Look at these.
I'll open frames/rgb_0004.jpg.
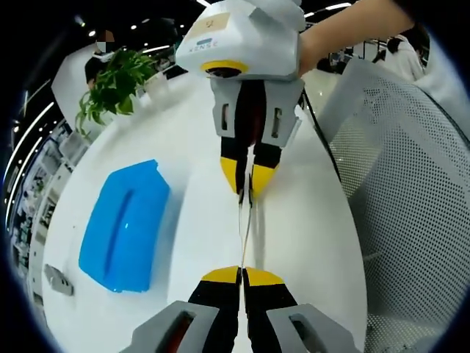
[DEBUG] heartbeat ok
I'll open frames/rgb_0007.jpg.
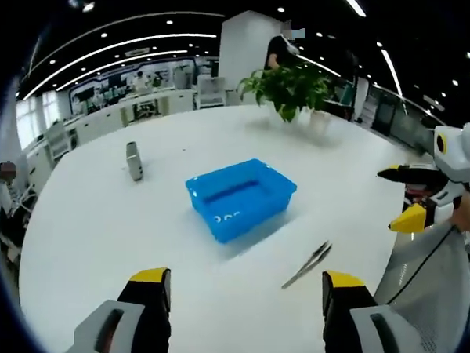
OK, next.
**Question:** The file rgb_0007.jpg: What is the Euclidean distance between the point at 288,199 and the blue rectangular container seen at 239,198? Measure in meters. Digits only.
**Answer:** 0.097

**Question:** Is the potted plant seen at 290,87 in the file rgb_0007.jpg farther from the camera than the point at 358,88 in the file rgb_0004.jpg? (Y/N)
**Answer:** Y.

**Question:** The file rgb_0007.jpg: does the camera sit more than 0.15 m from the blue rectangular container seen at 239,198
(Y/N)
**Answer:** Y.

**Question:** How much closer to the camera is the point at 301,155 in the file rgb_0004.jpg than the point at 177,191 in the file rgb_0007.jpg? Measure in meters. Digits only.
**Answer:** 0.133

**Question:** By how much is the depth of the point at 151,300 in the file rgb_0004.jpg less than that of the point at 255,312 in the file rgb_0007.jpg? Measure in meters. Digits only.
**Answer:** 0.031

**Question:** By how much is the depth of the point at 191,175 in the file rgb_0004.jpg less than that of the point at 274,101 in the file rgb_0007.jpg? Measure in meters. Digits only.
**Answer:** 0.388

